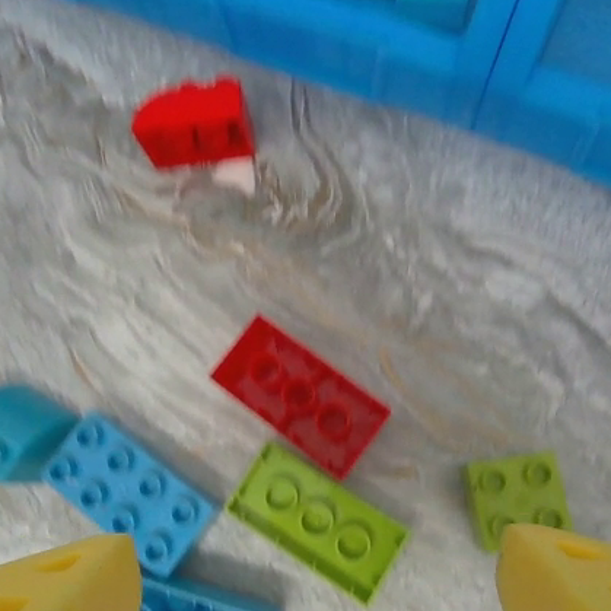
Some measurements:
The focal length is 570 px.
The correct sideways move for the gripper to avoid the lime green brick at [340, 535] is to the left.
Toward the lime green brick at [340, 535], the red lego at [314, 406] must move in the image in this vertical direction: down.
